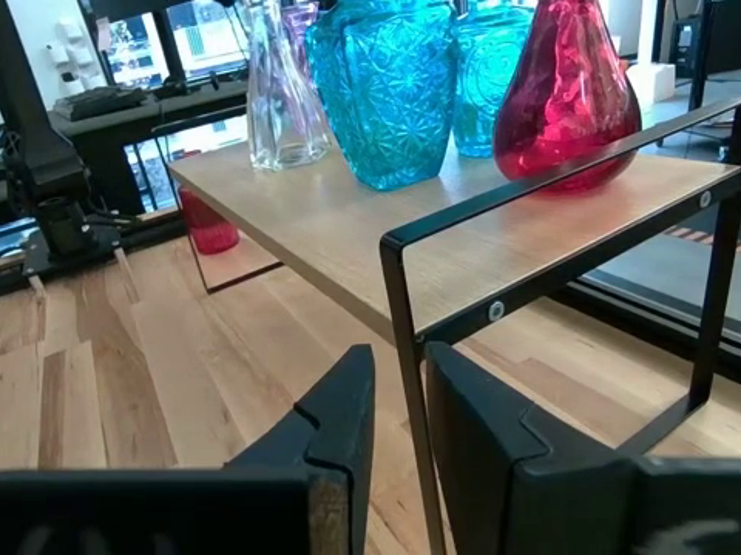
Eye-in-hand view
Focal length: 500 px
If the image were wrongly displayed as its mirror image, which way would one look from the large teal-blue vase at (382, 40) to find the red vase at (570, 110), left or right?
left
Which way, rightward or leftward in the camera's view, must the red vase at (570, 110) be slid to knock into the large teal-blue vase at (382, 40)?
leftward
